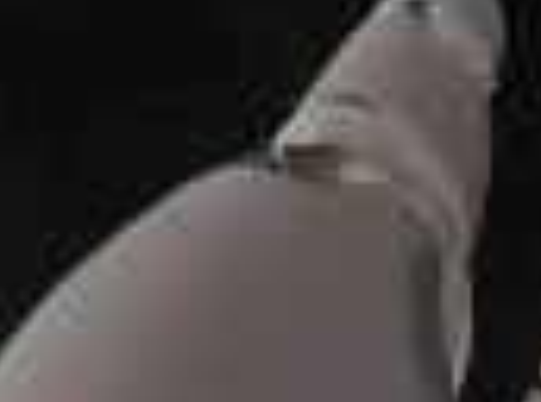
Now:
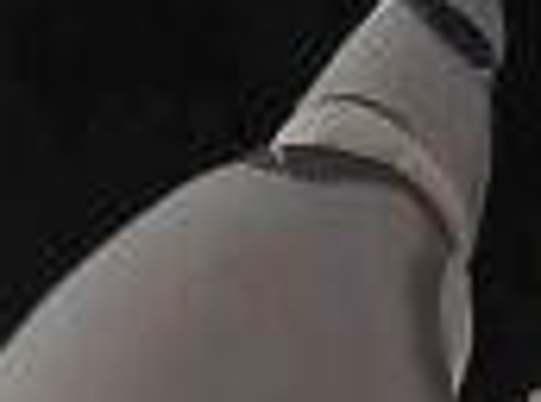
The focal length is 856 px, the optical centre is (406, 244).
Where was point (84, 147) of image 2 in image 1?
[65, 170]
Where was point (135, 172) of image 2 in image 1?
[113, 198]
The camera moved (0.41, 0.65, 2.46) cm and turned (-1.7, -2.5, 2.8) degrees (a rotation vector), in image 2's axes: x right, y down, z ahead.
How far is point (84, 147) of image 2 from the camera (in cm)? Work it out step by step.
In image 1: (65, 170)
Lens distortion: too large to triangulate
Estimated depth ≈ 65.5 cm
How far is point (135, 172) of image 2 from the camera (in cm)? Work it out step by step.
In image 1: (113, 198)
Lens distortion: too large to triangulate
Estimated depth ≈ 64.2 cm
